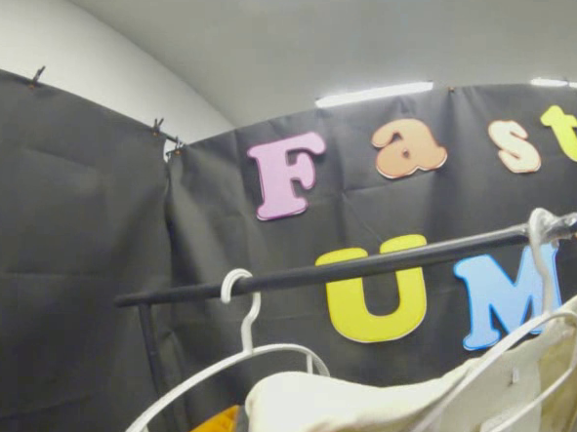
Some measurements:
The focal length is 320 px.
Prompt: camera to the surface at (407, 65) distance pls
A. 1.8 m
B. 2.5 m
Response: B. 2.5 m

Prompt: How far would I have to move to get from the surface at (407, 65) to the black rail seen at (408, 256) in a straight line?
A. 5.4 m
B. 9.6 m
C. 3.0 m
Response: C. 3.0 m

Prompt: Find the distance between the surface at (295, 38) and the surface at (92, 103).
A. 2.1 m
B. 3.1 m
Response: A. 2.1 m

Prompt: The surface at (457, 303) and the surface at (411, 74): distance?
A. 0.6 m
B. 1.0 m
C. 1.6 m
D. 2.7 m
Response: D. 2.7 m

